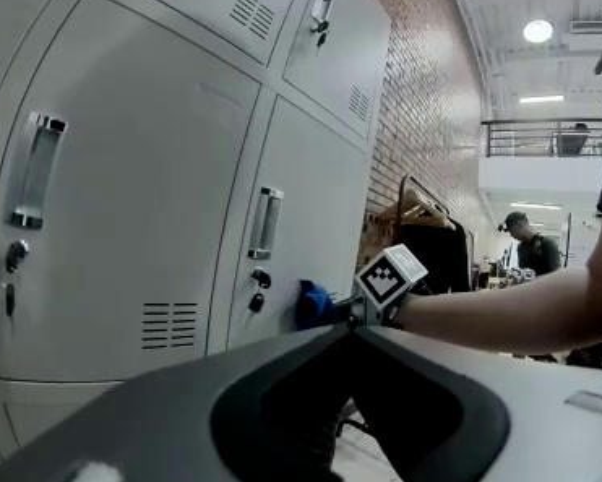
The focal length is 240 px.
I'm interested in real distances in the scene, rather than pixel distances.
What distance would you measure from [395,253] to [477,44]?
5260 millimetres

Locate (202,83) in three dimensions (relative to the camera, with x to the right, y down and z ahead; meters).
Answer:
(-0.132, -0.192, 0.269)

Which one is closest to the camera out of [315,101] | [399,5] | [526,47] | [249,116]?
[249,116]

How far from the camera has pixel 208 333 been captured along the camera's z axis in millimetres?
333

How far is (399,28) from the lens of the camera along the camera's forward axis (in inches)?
55.19

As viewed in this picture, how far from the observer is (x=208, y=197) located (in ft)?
1.008

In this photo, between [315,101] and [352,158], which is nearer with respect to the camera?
[315,101]

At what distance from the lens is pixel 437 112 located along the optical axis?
2028mm

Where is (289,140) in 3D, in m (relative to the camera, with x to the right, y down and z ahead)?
(-0.022, -0.160, 0.374)

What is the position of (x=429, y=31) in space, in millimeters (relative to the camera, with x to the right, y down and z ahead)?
(1254, -2186, 1764)

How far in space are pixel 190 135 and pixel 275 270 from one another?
0.230 metres

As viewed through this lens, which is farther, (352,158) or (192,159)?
(352,158)

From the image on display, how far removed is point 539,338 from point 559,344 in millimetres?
28

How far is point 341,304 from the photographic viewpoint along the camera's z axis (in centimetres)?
40.5

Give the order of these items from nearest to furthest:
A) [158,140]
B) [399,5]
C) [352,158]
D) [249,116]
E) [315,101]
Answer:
[158,140] < [249,116] < [315,101] < [352,158] < [399,5]

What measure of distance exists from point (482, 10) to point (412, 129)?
3.573 metres

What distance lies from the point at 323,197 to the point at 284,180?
0.095 m

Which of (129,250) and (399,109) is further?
(399,109)

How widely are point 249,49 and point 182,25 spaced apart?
10.0 cm

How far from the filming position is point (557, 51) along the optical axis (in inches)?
79.21

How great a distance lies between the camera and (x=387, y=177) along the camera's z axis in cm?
151.8

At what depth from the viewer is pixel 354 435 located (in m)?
1.376

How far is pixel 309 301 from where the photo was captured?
1.360ft
